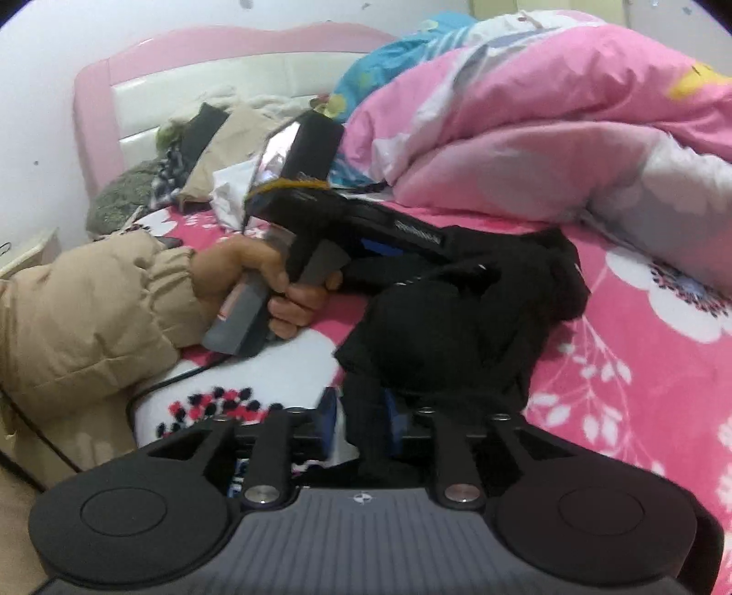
How far is the surface at (278,281) from where the picture was taken? Answer: About 23.0 centimeters
Is the surface at (333,369) set back farther from the camera than the surface at (575,225)? Answer: No
Distance from the surface at (606,313) to the surface at (278,281)? Answer: About 27.6 centimeters
Work out how far the surface at (384,55) is from the camera's viewpoint. Answer: About 65.9 centimeters
Which is more close to camera, the surface at (375,181) or the surface at (606,313)? Answer: The surface at (606,313)
Distance from the surface at (384,55) to the surface at (280,430)? Answer: About 87.6 centimeters
Distance of the surface at (280,430) from camera < 10 centimeters? Answer: Yes
